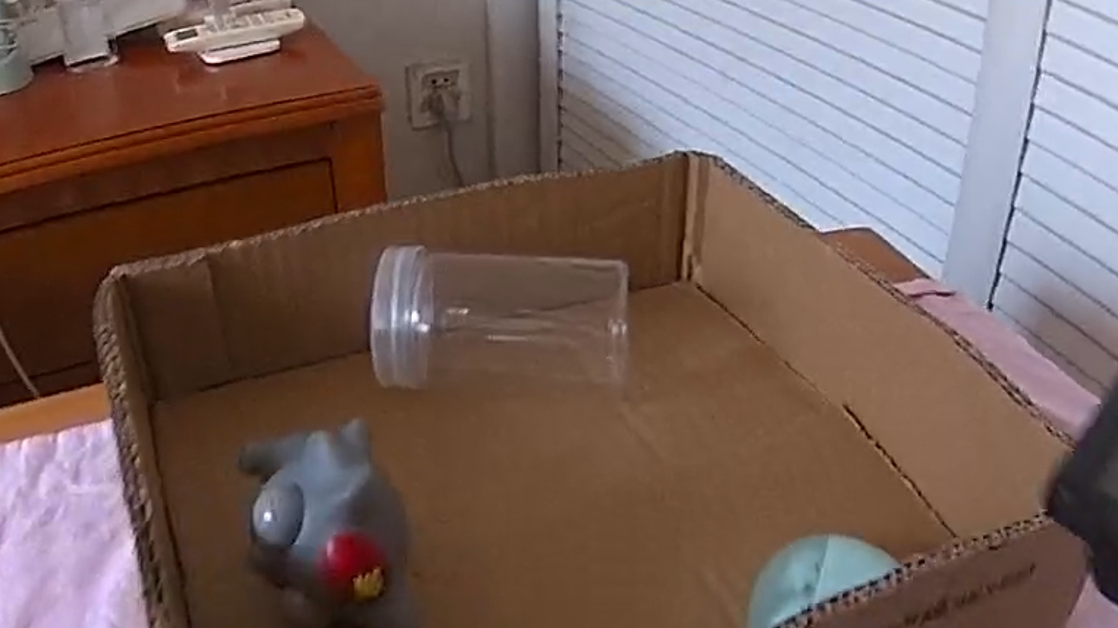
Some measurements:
**To land on the white plastic container located at <449, 312>, should the grey toy dog move up or down on screen?**
up

**Do you think the grey toy dog is narrow enough for the gripper fingers if they open to 2 centimetres? (Y/N)**
N

**Based on the image, is the white plastic container located at <449, 312> less than 9 centimetres across? (Y/N)**
Y

**For the grey toy dog to end up horizontally centred in the image, which way sideways does it need to move?**
right

